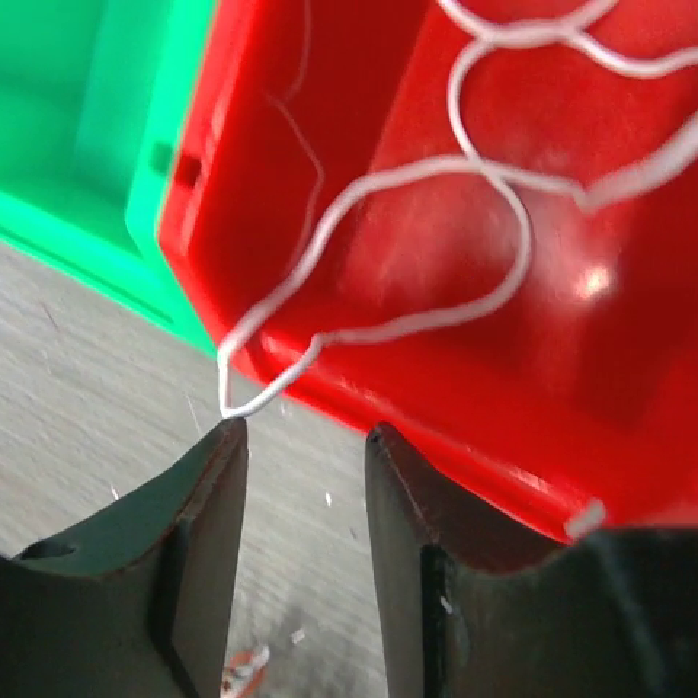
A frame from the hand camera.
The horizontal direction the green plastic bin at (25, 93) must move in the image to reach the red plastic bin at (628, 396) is right.
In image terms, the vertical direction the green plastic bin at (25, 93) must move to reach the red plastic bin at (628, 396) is down.
